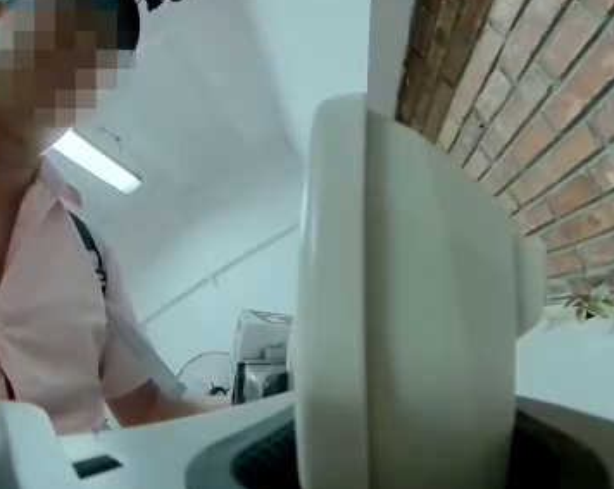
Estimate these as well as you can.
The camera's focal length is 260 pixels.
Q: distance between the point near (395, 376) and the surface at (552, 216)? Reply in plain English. 0.51 m or so.
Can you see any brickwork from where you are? Yes, there is brickwork at the upper right.
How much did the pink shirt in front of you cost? I can't tell what the shirt cost just by looking at it.
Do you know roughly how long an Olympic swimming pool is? About 50 metres
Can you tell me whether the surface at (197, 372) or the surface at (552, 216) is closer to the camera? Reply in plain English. The closer one is the surface at (552, 216).
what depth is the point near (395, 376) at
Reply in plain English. Approximately 0.06 m.
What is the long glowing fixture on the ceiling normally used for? Lighting up the room
